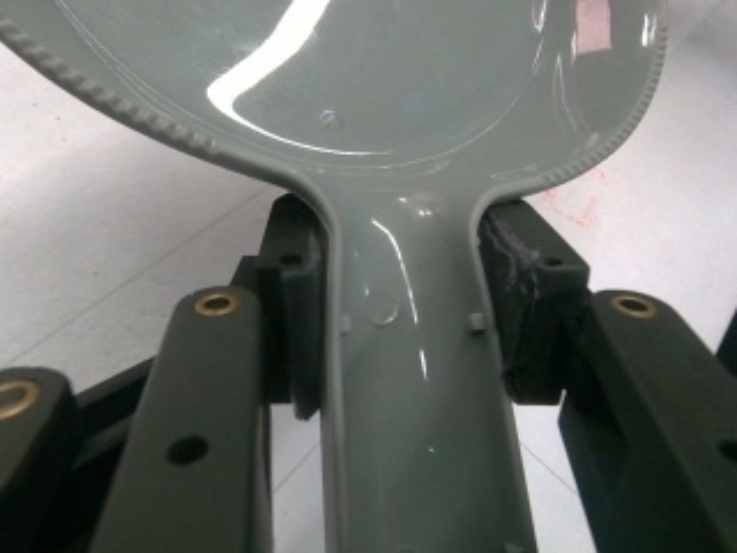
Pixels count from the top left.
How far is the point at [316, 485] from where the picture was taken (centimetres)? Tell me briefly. The point at [316, 485] is at a depth of 16.8 centimetres.
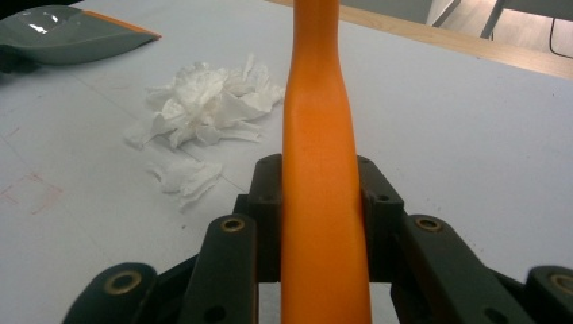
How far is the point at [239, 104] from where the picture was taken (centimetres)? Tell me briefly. The point at [239, 104] is at a depth of 25.6 centimetres.
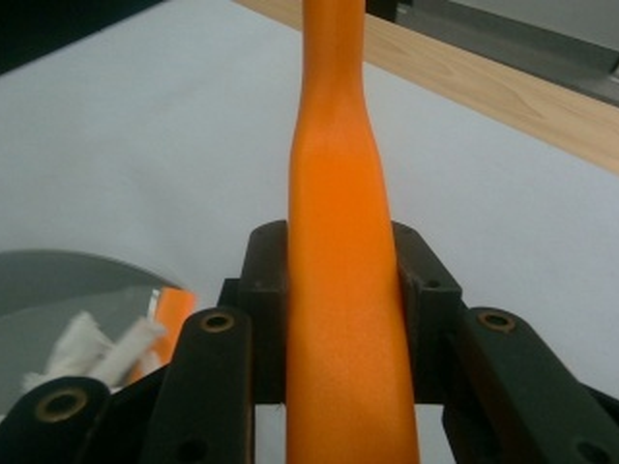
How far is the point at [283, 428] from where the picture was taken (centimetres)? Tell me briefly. The point at [283, 428] is at a depth of 18.2 centimetres.
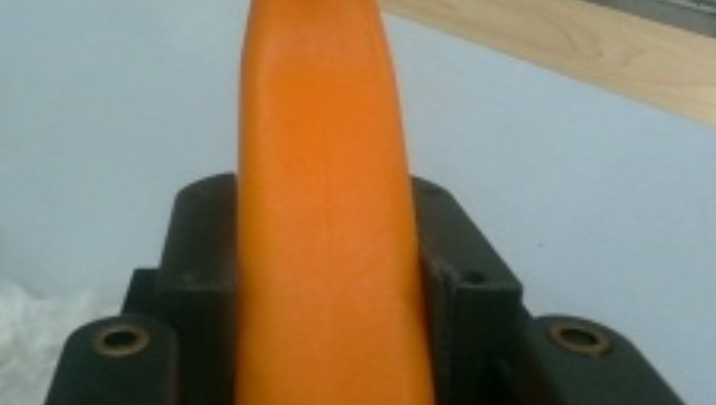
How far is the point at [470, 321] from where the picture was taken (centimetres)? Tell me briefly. The point at [470, 321] is at a depth of 7.8 centimetres.
